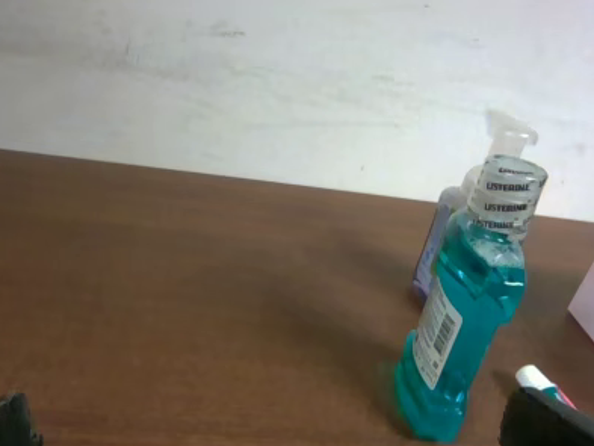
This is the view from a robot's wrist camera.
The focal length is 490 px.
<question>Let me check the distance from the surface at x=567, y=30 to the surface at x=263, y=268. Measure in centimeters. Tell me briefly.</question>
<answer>~43.3 cm</answer>
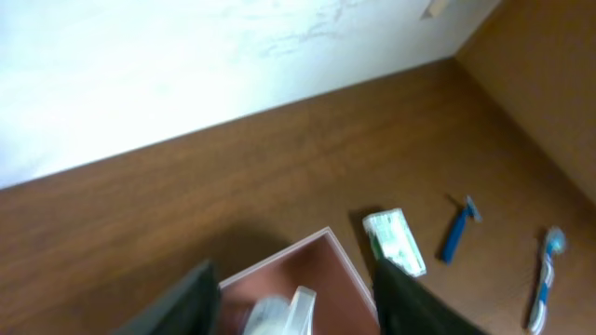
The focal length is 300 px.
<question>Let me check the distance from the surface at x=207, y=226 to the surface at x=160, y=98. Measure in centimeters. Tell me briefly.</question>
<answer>~16.2 cm</answer>
